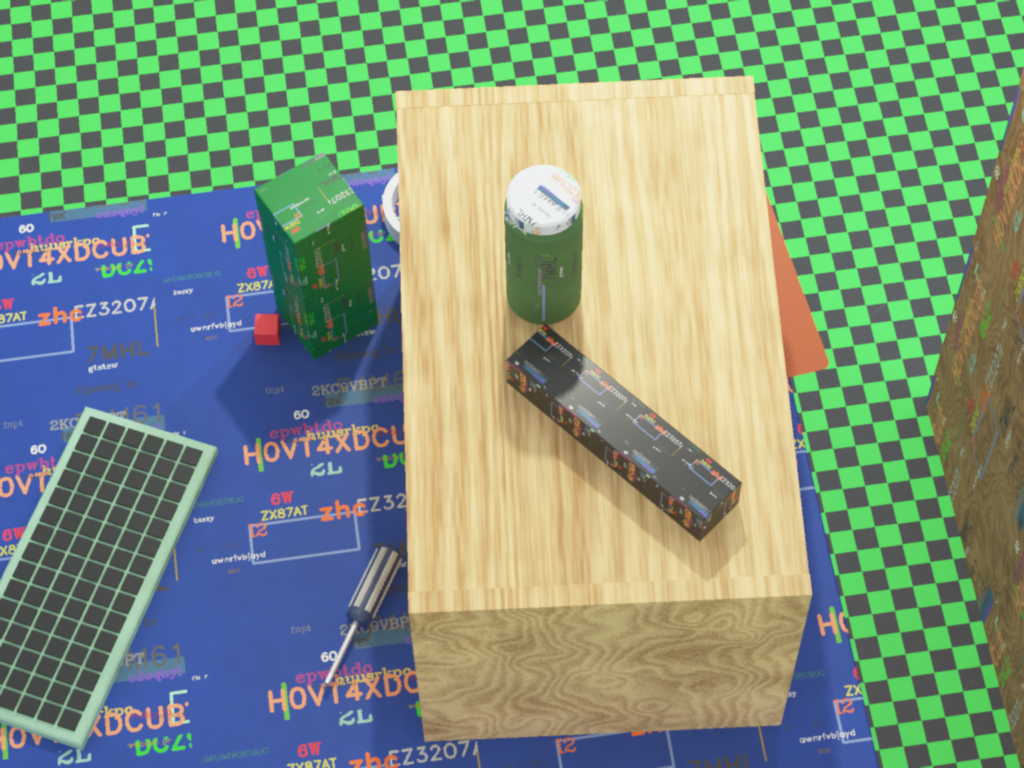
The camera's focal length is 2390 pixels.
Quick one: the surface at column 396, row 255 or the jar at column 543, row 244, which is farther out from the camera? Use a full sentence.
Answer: Of the jar at column 543, row 244 and the surface at column 396, row 255, the more remote from the camera is the surface at column 396, row 255.
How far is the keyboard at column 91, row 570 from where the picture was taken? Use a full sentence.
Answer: The depth at the keyboard at column 91, row 570 is 6.9 ft.
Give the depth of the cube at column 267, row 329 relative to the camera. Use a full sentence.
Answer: The z-distance from the camera to the cube at column 267, row 329 is 7.2 ft.
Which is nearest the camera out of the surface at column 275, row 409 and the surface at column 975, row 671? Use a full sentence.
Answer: Of the two, the surface at column 275, row 409 and the surface at column 975, row 671, the one nearest the camera is the surface at column 275, row 409.
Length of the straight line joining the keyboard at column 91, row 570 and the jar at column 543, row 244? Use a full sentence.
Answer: The distance separating the keyboard at column 91, row 570 and the jar at column 543, row 244 is roughly 1.8 ft.
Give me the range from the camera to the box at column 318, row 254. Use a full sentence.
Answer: The distance between the lens and the box at column 318, row 254 is 6.8 ft.
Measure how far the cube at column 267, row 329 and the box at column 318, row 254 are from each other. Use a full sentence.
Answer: The distance from the cube at column 267, row 329 to the box at column 318, row 254 is 0.5 ft.
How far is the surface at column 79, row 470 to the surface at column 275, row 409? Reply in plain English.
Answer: Straight-line distance, the surface at column 79, row 470 to the surface at column 275, row 409: 0.6 ft.
